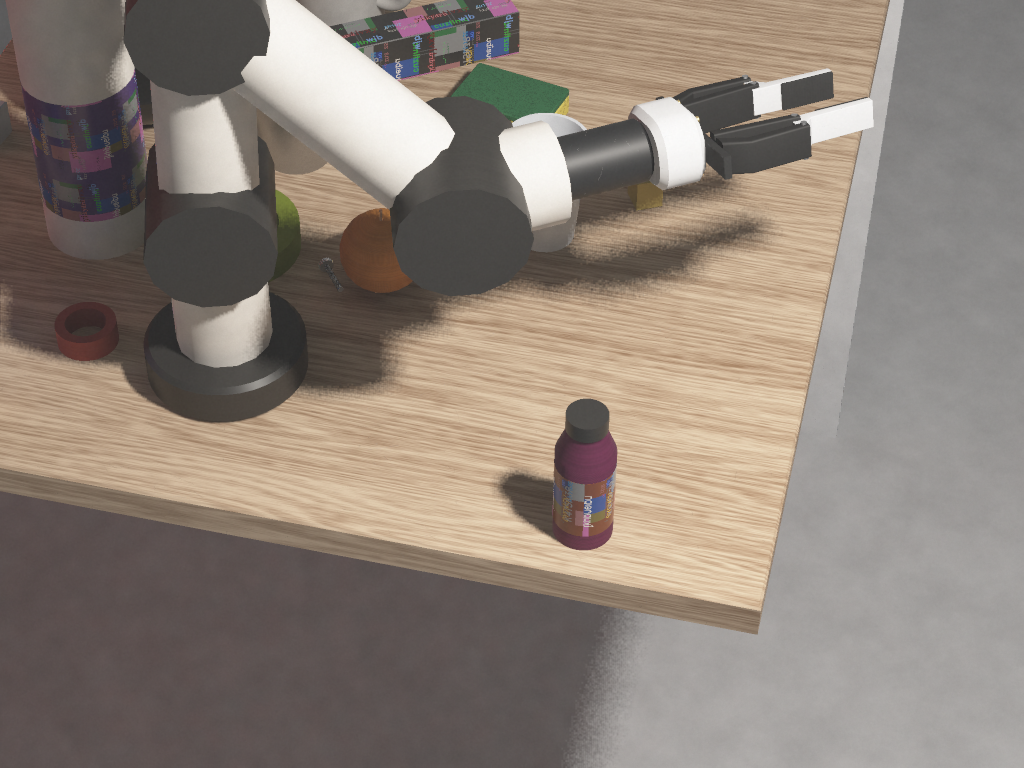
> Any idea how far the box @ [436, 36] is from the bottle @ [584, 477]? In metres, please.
About 0.58 m
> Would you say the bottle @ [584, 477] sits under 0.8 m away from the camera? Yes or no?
No
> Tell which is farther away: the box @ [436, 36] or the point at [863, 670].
The point at [863, 670]
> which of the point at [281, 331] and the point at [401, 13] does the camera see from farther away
The point at [401, 13]
